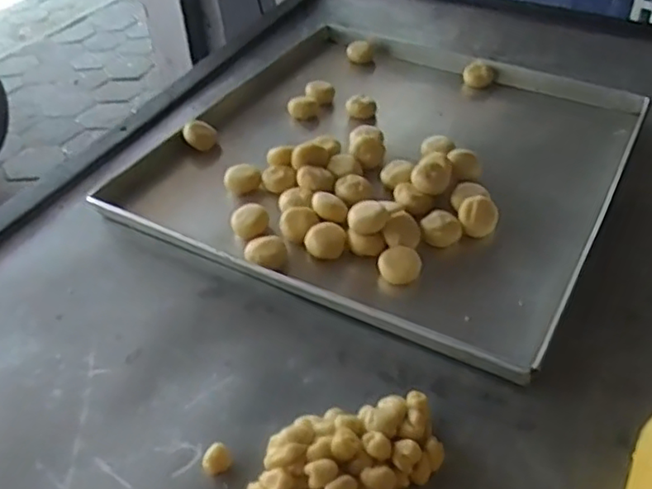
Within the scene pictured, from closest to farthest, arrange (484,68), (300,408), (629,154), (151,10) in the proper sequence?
(300,408)
(629,154)
(484,68)
(151,10)

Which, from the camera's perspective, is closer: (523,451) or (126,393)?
(523,451)

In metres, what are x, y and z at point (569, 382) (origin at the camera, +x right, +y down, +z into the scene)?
(0.207, 0.117, 0.521)

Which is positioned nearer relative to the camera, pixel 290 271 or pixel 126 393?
pixel 126 393

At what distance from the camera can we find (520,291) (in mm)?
596

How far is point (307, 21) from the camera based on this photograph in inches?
42.53

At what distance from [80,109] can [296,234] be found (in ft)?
6.498

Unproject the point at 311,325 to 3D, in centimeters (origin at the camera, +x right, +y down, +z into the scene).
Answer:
(-1.3, 7.5, 58.7)

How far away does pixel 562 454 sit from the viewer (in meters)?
0.476

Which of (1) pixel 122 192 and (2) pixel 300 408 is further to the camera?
(1) pixel 122 192

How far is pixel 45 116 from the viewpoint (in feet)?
7.639

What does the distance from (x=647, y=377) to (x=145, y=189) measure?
566mm

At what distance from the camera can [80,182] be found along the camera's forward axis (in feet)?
2.495

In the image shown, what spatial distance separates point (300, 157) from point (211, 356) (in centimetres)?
26.6

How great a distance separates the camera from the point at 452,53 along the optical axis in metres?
0.979

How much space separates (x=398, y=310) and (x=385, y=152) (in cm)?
23.2

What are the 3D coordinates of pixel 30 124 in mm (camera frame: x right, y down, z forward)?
(-1042, -426, 2293)

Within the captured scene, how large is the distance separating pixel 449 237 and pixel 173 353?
0.956 feet

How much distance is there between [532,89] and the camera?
86.9cm

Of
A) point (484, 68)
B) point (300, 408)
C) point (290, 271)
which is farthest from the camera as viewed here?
point (484, 68)

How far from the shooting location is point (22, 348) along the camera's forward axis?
1.904 ft

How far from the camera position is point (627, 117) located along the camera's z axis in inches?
31.07

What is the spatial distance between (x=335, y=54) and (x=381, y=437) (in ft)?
2.179
